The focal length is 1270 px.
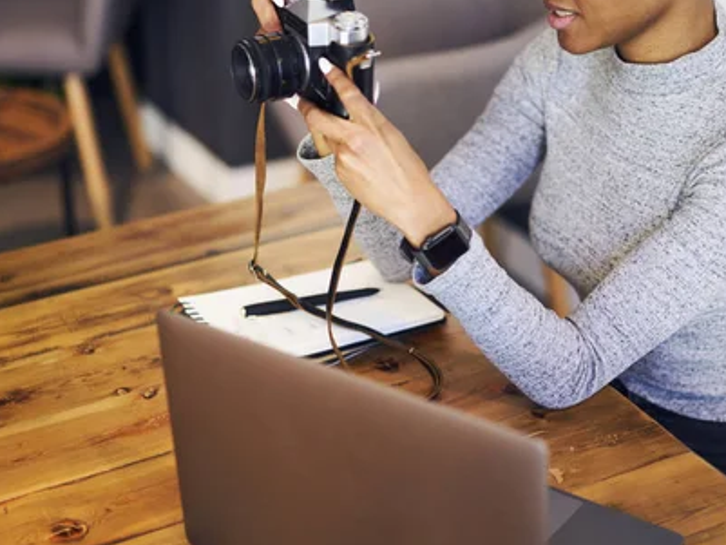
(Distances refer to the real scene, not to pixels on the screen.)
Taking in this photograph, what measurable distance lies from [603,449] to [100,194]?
221cm

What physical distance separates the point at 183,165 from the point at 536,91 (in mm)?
2082

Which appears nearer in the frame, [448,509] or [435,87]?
[448,509]

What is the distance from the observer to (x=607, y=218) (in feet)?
4.68

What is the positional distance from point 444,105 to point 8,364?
1.22 metres

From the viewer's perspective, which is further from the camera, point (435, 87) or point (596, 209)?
point (435, 87)

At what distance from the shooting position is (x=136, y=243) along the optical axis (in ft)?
5.13

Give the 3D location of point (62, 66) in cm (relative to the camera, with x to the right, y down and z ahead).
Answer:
(-71, -49, 299)

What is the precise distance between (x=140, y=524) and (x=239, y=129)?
2.18 meters

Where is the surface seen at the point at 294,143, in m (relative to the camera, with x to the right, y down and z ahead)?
(-0.14, -0.27, 2.64)

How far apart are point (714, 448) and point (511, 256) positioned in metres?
1.55

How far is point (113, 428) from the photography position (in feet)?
4.00

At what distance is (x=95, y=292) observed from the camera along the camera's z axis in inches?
57.3

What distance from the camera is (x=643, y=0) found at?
1299 mm

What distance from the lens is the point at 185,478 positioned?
3.39 ft

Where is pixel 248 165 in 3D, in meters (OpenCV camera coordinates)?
(-0.29, -0.27, 3.23)

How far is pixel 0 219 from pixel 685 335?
2277 millimetres

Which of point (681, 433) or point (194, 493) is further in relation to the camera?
point (681, 433)

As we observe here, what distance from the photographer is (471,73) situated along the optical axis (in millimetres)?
2356

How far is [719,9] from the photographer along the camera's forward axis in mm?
1374

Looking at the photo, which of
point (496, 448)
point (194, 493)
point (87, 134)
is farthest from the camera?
point (87, 134)

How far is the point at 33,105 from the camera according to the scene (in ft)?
9.36

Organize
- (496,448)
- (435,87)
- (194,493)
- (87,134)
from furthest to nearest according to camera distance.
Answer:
(87,134)
(435,87)
(194,493)
(496,448)
